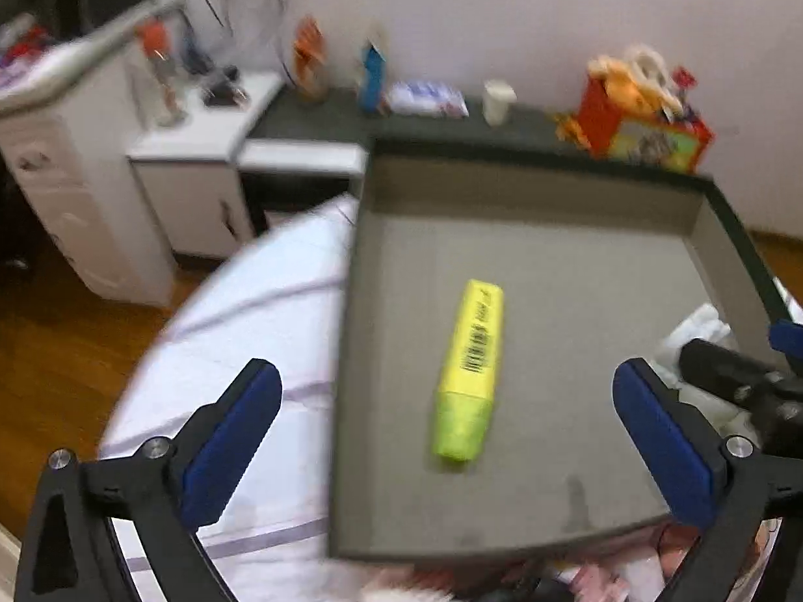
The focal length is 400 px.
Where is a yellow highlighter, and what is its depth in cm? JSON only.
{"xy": [469, 374], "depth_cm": 19.2}
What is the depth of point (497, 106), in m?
0.951
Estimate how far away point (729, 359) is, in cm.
11.7
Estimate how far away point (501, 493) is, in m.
0.168
